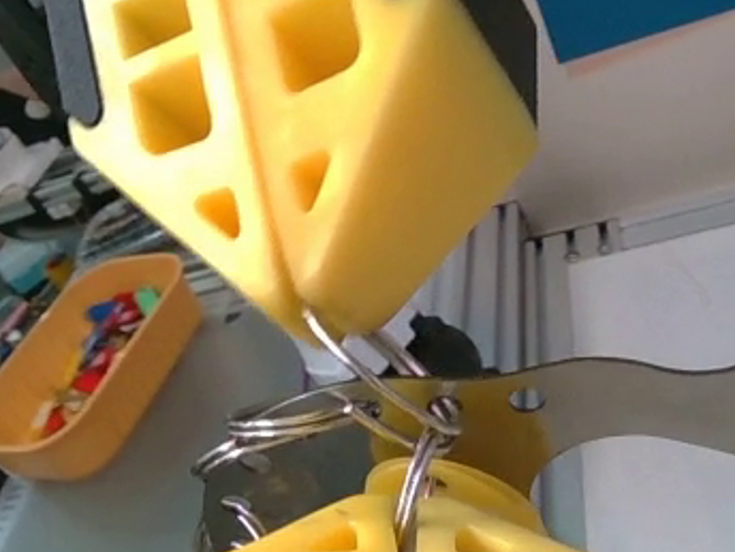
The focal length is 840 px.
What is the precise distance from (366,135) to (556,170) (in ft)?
2.302

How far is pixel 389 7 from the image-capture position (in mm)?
86

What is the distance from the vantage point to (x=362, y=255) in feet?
0.297

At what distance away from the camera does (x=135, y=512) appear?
0.702m

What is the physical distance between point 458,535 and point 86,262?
1009mm

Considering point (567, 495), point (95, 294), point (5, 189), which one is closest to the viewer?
point (567, 495)

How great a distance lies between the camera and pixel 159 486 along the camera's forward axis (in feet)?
2.346

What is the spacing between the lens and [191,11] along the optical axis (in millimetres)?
96

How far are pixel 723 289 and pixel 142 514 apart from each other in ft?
1.604

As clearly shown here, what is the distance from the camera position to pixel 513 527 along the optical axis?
0.272 feet

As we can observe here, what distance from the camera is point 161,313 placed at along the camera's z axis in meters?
0.803

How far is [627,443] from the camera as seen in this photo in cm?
54.9

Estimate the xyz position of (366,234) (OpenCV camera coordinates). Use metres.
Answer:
(0.000, -0.005, 0.090)

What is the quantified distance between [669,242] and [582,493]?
23.6cm

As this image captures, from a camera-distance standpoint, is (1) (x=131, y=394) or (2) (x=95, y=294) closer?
(1) (x=131, y=394)

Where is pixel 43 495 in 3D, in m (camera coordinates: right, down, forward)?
(-0.290, 0.196, 0.774)

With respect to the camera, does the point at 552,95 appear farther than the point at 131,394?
No
